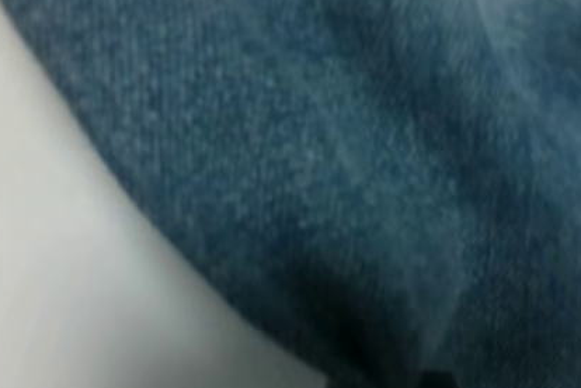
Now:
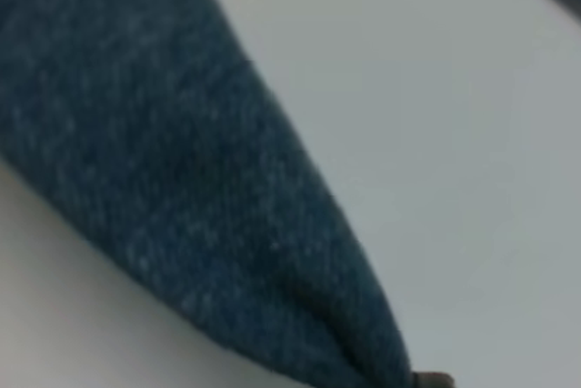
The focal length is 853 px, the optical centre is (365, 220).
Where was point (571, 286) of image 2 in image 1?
out of view
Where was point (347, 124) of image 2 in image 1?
out of view
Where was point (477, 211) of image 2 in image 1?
out of view
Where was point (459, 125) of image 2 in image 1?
out of view
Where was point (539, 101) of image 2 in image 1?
out of view
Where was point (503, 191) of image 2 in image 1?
out of view
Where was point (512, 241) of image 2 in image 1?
out of view
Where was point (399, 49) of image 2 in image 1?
out of view
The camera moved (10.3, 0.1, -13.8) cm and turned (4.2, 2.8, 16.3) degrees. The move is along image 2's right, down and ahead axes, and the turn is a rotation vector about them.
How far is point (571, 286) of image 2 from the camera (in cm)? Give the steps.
In image 1: out of view, so can't triangulate
Estimated depth ≈ 35.7 cm
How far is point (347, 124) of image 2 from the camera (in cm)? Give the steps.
In image 1: out of view, so can't triangulate
Estimated depth ≈ 30.4 cm
